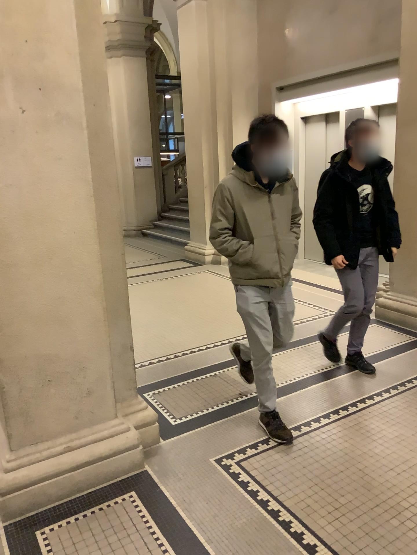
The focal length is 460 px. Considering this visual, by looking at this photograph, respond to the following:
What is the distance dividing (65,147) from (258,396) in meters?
1.80

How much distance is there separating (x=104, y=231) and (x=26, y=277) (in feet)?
1.48

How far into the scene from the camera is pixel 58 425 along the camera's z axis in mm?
2326

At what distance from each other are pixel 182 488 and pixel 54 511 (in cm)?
62

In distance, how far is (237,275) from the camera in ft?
8.61

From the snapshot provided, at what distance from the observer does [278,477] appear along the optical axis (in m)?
2.36

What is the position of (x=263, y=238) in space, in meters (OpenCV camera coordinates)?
(0.31, -0.18, 2.55)

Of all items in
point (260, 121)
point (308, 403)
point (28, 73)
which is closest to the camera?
point (28, 73)

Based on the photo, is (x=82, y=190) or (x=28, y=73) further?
(x=82, y=190)

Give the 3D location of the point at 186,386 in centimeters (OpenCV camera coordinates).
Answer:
(-15, 85, 340)

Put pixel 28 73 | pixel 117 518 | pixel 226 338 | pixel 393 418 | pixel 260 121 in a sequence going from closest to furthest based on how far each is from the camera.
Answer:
pixel 28 73 < pixel 117 518 < pixel 260 121 < pixel 393 418 < pixel 226 338

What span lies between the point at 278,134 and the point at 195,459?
181 cm

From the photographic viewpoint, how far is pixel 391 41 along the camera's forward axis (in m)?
4.28

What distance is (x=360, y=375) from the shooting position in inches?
135

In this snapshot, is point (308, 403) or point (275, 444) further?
point (308, 403)

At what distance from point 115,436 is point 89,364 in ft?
1.38

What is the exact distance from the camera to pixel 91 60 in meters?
2.11

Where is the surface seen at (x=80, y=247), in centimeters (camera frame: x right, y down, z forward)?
(-62, -12, 224)

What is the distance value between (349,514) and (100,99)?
7.38ft

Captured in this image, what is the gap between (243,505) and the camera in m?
2.18

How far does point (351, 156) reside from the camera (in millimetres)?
3203

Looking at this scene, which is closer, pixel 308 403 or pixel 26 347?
pixel 26 347

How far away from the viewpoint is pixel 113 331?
2533mm
